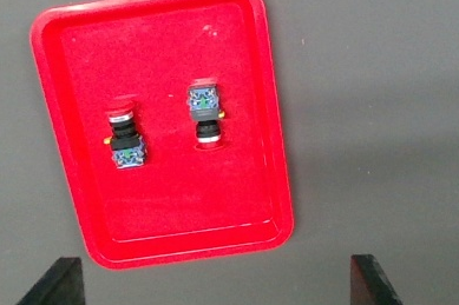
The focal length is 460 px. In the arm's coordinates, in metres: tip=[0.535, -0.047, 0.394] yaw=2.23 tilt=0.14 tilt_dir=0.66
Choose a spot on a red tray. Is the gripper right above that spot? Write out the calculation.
Red tray: at (195, 203)
Where the gripper would land: (238, 90)
Error right in the image: about -0.060 m
Error up in the image: about -0.147 m
Image right, in the arm's axes = (cos(yaw), sin(yaw)) = (cos(2.23), sin(2.23)) = (-0.612, 0.790)
Image up, in the arm's axes = (-sin(yaw), cos(yaw)) = (-0.790, -0.612)
Move = error right * image right + error up * image up = -0.060 * (-0.612, 0.790) + (-0.147) * (-0.790, -0.612) = (0.153, 0.043) m
Goal = tip + move = (0.535, -0.047) + (0.153, 0.043) = (0.688, -0.004) m
Length of the move = sqrt(0.153^2 + 0.043^2) = 0.159 m
Lined up (within 0.02 m)? 0.159 >= 0.02, so no
